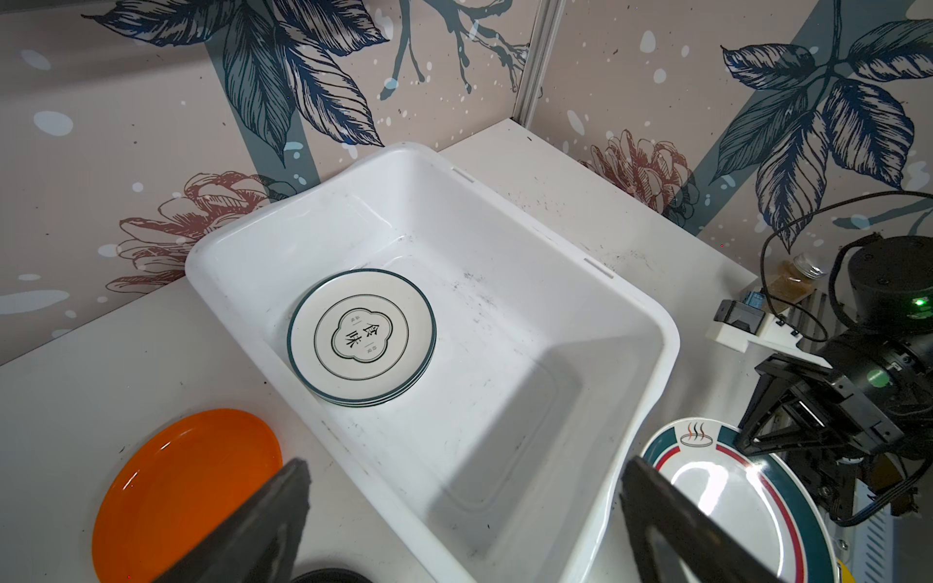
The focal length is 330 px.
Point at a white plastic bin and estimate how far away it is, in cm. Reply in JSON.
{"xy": [484, 462], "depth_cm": 38.0}
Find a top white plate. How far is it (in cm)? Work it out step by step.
Position in the image: (361, 331)
Opposite edges: (288, 352), (434, 323)
Size in the image = √((434 − 288)² + (352 − 323)²) = 149 px
Physical size ≈ 18.3 cm
Distance = focal length × physical size / size in the image = 330 × 18.3 / 149 = 40.5 cm
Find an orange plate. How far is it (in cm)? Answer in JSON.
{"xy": [205, 464], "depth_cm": 33.7}
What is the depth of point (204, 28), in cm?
35.5
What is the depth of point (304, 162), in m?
0.53
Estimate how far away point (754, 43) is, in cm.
52.2
